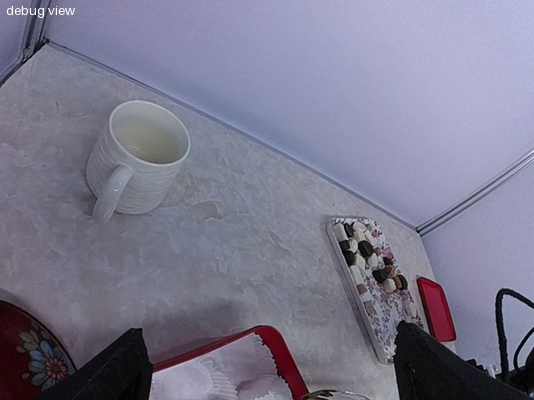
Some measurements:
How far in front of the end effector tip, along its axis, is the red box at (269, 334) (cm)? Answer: 12.6
